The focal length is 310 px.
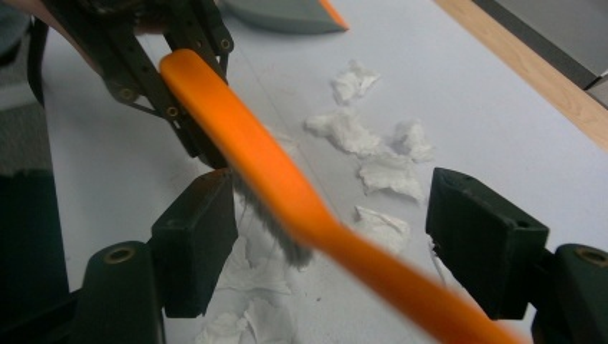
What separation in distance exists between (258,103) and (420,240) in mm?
199

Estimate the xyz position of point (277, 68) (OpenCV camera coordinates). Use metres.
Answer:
(-0.029, -0.115, 0.346)

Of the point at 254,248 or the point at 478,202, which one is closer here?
the point at 478,202

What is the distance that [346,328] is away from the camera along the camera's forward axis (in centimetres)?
21.6

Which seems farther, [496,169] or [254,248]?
[496,169]

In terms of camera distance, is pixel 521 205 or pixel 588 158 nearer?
pixel 521 205

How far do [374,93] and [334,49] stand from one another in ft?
0.266

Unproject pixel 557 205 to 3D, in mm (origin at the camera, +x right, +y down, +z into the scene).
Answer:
(236, 32, 287)

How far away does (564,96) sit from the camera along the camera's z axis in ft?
1.315

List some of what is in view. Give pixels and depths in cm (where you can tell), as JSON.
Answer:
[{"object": "orange handle", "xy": [301, 199], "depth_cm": 13.4}, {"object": "bristles", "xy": [277, 227]}]

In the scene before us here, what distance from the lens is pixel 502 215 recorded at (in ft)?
0.233

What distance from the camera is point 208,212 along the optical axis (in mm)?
77

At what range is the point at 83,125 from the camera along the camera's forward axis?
27.9 centimetres

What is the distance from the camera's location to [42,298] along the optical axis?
8.17 inches

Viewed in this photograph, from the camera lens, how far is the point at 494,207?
75 millimetres

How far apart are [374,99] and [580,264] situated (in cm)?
29.1

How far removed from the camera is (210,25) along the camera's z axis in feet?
0.537
